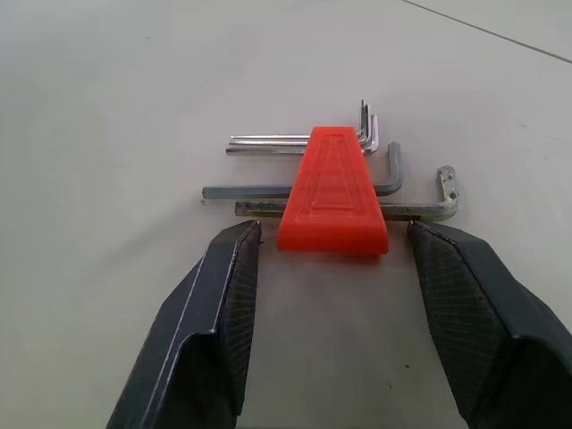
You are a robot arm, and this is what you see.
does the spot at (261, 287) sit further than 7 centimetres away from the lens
Yes

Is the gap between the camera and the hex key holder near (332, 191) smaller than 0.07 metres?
No

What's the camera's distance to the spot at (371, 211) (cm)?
Approximately 9.0 centimetres

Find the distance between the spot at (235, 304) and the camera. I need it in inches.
Approximately 2.7 inches

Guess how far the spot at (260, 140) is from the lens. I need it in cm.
Approximately 12.5 centimetres

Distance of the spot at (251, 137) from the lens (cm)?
Approximately 12.8 centimetres

